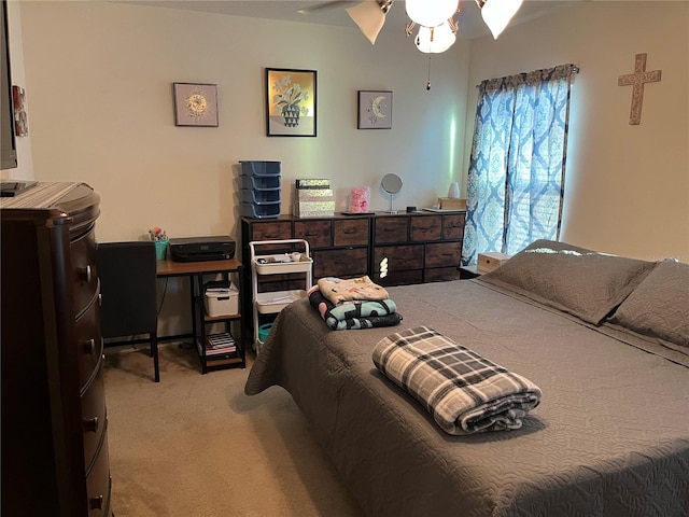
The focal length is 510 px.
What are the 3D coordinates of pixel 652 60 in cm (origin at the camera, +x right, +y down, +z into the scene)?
(173, -111, 287)

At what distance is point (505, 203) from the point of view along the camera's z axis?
3879 mm

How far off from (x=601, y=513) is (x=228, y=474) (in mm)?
1634

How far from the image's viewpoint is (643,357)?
82.0 inches

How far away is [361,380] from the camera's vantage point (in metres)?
1.89

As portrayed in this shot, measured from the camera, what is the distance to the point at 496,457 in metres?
1.37

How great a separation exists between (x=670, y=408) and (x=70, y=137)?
11.9ft

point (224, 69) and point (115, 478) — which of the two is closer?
point (115, 478)

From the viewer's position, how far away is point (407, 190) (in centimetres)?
439

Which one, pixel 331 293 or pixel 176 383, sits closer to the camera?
pixel 331 293

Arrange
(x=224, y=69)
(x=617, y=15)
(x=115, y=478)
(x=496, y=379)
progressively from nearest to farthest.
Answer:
1. (x=496, y=379)
2. (x=115, y=478)
3. (x=617, y=15)
4. (x=224, y=69)

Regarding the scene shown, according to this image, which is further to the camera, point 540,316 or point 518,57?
point 518,57

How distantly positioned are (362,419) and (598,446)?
2.50 ft

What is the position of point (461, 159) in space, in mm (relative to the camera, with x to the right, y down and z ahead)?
(1038, -875, 4539)

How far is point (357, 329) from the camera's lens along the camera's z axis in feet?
7.61

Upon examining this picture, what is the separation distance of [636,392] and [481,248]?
251cm

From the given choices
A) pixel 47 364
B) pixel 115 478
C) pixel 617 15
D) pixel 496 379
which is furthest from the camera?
pixel 617 15

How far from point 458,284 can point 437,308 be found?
56 cm

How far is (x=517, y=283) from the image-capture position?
3045 millimetres

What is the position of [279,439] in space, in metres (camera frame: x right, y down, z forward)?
(-0.34, 0.95, 2.67)

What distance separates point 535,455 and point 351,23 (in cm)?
341

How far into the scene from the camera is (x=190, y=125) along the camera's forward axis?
3.67 meters

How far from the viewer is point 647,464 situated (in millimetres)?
1400
